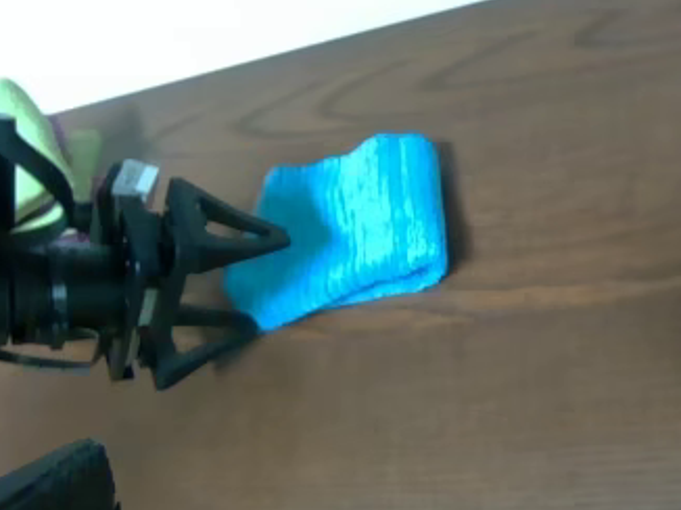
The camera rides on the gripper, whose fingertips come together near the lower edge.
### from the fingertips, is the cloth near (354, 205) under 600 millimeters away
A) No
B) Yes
B

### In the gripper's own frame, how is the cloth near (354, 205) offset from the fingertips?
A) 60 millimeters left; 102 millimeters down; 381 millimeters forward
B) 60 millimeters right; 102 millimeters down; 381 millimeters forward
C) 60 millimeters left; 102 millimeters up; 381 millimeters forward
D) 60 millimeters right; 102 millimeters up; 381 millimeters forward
A

